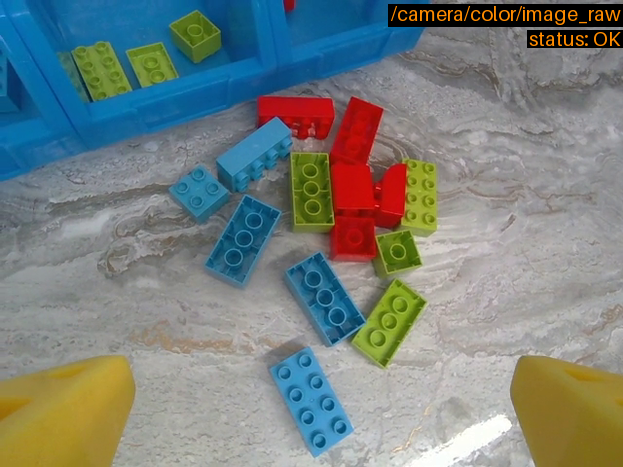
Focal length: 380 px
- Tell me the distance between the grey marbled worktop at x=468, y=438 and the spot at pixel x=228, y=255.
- Somewhere around 22.6 centimetres.
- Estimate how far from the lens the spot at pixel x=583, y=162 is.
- It's 39.6 centimetres away.
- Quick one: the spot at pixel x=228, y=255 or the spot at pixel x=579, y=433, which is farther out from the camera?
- Probably the spot at pixel x=228, y=255.
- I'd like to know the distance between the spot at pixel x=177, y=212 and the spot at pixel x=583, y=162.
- Around 40.5 centimetres.
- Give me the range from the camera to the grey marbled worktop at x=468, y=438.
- 28.5 centimetres from the camera.
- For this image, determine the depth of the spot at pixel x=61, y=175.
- Roughly 29.5 centimetres.
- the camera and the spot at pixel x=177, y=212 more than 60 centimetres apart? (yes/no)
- No.
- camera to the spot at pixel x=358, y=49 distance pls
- Approximately 33.2 centimetres.
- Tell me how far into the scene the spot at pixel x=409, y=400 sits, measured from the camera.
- Looks like 28.6 centimetres.
